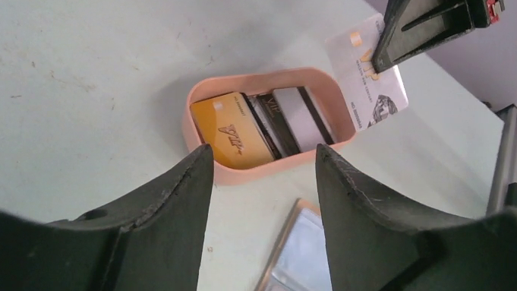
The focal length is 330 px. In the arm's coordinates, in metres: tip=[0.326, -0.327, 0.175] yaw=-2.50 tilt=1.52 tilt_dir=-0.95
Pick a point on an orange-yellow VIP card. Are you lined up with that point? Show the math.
Orange-yellow VIP card: pixel (224, 118)
Going straight down, the gripper lands at: (191, 241)
Error right in the picture: about 0.014 m
Error up in the picture: about 0.114 m
Picture right, in the arm's axes = (cos(yaw), sin(yaw)) = (cos(-2.50), sin(-2.50)) = (-0.801, -0.598)
Picture up, in the arm's axes = (-sin(yaw), cos(yaw)) = (0.598, -0.801)
Move = error right * picture right + error up * picture up = 0.014 * (-0.801, -0.598) + 0.114 * (0.598, -0.801) = (0.057, -0.100) m
Goal = tip + move = (0.326, -0.327) + (0.057, -0.100) = (0.383, -0.427) m
Length of the move = sqrt(0.057^2 + (-0.100)^2) = 0.115 m
Lined up (within 0.02 m)? 0.115 >= 0.02, so no
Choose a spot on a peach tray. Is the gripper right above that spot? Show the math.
Peach tray: pixel (248, 83)
Going straight down, the gripper lands at: (191, 241)
Error right in the picture: about 0.034 m
Error up in the picture: about 0.157 m
Picture right, in the arm's axes = (cos(yaw), sin(yaw)) = (cos(-2.50), sin(-2.50)) = (-0.801, -0.598)
Picture up, in the arm's axes = (-sin(yaw), cos(yaw)) = (0.598, -0.801)
Move = error right * picture right + error up * picture up = 0.034 * (-0.801, -0.598) + 0.157 * (0.598, -0.801) = (0.067, -0.146) m
Goal = tip + move = (0.326, -0.327) + (0.067, -0.146) = (0.393, -0.473) m
Length of the move = sqrt(0.067^2 + (-0.146)^2) = 0.161 m
Lined up (within 0.02 m)? 0.161 >= 0.02, so no
